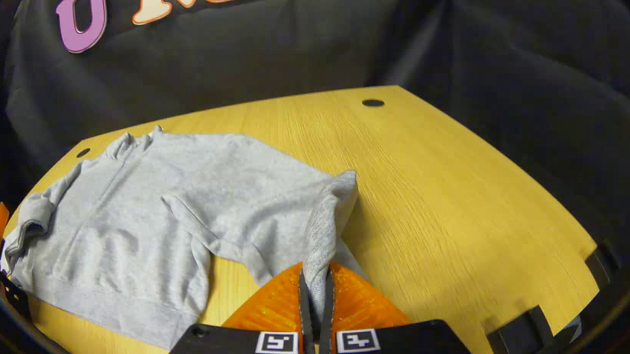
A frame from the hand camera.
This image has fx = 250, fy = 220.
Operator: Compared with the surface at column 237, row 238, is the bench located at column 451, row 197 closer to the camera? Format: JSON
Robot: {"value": false}
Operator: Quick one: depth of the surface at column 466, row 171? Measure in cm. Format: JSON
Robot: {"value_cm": 32.5}
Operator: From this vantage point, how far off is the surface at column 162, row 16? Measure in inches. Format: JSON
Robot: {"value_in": 17.5}
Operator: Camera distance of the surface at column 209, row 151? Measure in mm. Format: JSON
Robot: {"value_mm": 418}
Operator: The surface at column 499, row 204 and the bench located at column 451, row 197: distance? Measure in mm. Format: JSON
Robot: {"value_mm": 73}
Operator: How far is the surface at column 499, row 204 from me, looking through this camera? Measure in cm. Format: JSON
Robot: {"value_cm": 25.8}
